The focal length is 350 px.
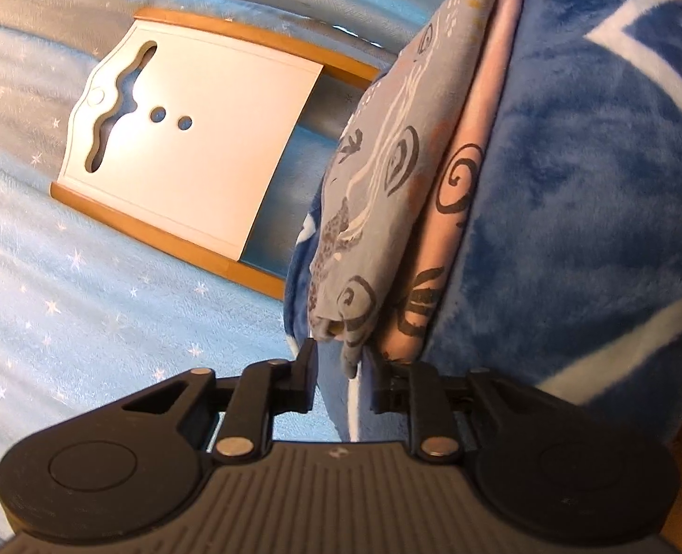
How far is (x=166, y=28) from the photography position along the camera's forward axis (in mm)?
413

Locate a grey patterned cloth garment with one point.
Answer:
(382, 206)

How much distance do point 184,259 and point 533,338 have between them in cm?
50.1

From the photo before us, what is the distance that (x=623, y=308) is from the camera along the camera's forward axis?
0.274ft

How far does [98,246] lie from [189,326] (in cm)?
20.3

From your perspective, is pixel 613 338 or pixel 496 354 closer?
pixel 613 338

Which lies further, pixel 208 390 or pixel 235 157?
pixel 235 157

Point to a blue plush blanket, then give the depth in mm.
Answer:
(578, 198), 105 mm

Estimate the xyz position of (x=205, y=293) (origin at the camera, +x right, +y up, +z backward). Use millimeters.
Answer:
(-206, -27, -510)

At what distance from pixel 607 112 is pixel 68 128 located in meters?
0.701

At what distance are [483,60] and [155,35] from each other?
1.774 feet

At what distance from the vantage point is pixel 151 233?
49.7cm

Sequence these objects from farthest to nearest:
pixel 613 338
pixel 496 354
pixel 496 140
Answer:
pixel 496 140 → pixel 496 354 → pixel 613 338

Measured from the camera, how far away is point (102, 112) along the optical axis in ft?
1.463

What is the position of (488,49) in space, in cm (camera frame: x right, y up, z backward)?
(8.4, 12.8, -15.7)

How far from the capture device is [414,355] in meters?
0.161

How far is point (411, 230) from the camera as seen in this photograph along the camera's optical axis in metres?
0.174

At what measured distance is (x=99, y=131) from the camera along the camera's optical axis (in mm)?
465

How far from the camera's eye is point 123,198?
489 millimetres
